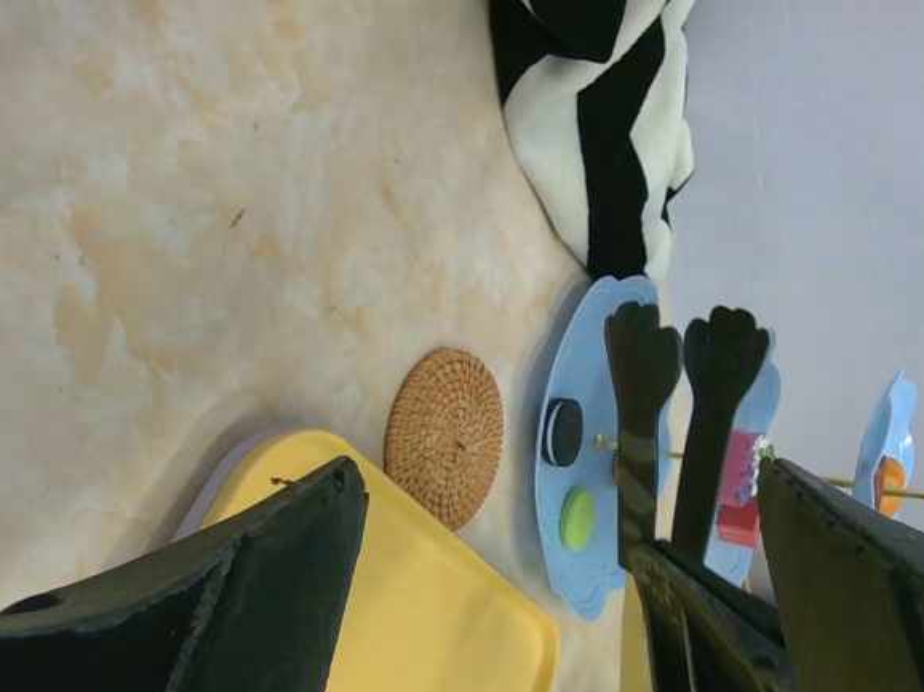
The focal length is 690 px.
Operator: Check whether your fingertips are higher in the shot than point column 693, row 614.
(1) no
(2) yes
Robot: (2) yes
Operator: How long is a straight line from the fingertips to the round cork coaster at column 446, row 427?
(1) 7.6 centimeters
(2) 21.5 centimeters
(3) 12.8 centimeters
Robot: (2) 21.5 centimeters
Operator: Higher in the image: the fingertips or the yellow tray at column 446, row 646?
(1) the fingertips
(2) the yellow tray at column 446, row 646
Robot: (1) the fingertips
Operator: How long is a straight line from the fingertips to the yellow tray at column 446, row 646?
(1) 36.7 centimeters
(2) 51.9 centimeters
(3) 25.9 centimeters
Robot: (3) 25.9 centimeters
